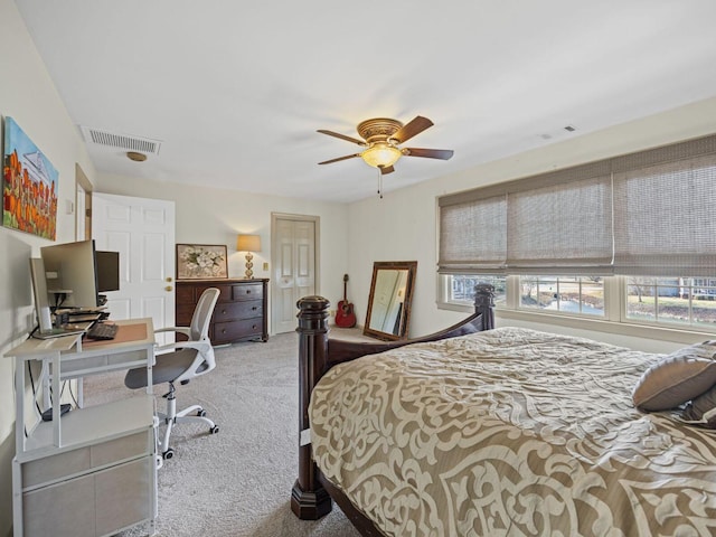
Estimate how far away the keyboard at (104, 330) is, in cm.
192.9
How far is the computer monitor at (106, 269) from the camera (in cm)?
273.2
